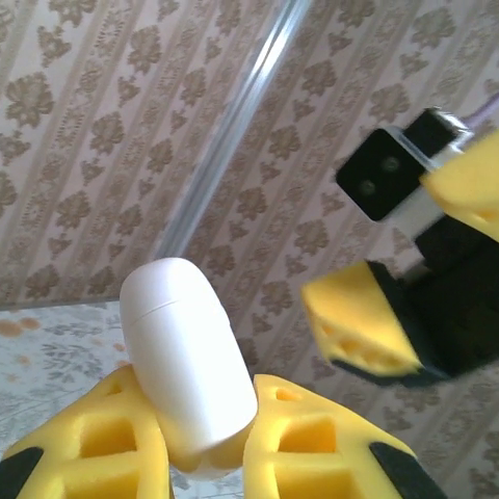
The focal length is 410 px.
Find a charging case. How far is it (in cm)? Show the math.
Location: (185, 355)
Edges: (150, 263), (228, 469)
Size in pixels = √((228 - 150)² + (469 - 263)²) = 220 px
Real size ≈ 3.9 cm
Depth = focal length × real size / size in pixels = 410 × 3.9 / 220 = 7.3 cm
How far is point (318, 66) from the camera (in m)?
0.78
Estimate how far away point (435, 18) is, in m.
0.69
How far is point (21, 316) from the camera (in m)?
0.60
